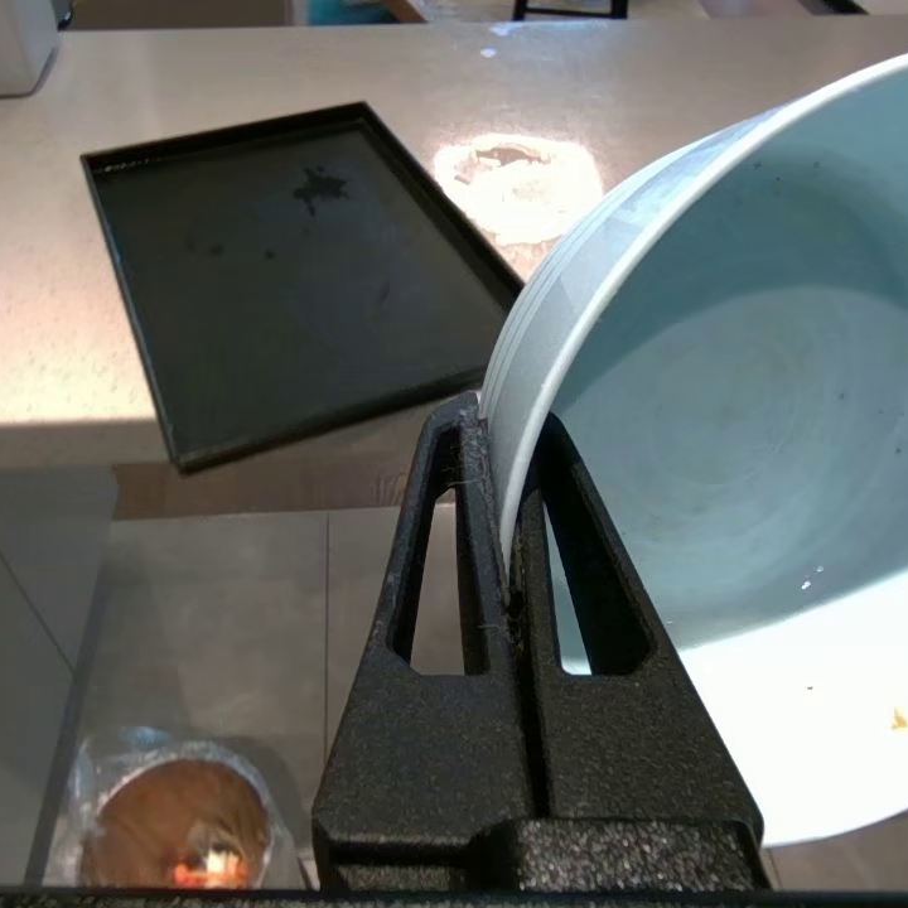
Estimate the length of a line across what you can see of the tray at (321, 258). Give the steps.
True size ≈ 24.3 cm
Endpoints: (129, 316), (463, 217)
Size in the image = √((463 − 129)² + (316 − 217)²) = 348 px
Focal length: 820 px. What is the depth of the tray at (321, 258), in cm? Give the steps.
Depth = focal length × true size ÷ size in the image = 820 × 24.3 ÷ 348 = 57.3 cm
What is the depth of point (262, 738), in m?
1.217
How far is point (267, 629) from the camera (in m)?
1.336
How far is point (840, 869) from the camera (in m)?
1.098
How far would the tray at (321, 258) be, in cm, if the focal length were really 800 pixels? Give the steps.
Depth = focal length × true size ÷ size in the image = 800 × 24.3 ÷ 348 = 55.9 cm
